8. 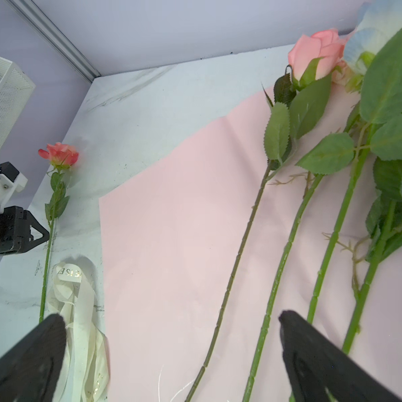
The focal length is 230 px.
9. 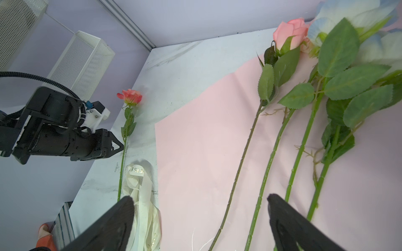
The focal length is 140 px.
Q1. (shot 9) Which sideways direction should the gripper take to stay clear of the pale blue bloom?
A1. Left

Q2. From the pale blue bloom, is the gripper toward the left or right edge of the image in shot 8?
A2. Left

